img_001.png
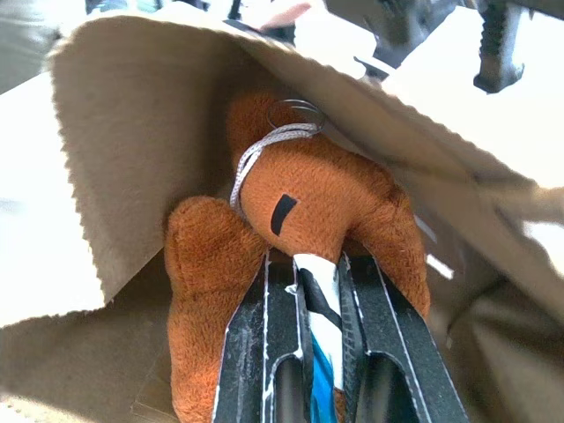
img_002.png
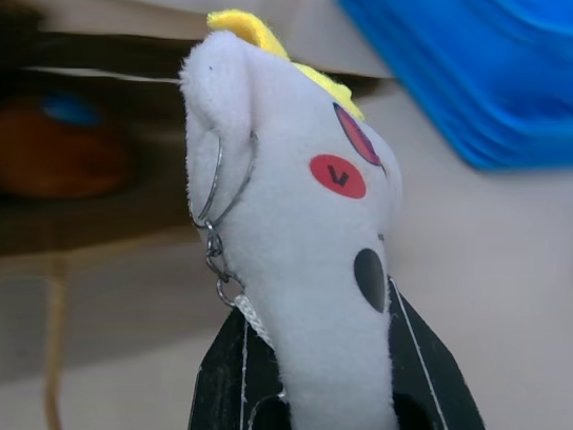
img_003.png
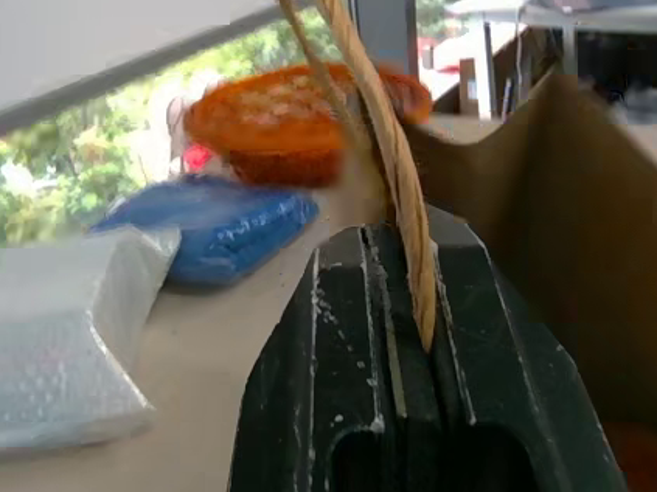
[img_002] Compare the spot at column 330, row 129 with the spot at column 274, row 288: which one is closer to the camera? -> The spot at column 274, row 288 is the nearer one.
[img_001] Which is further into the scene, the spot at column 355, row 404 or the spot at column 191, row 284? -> Looks like the spot at column 191, row 284.
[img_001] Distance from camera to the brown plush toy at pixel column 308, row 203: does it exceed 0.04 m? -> yes
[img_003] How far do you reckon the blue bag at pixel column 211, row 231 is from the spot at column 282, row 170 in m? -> About 0.133 m apart.
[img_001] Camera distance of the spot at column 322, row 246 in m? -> Looks like 0.079 m.
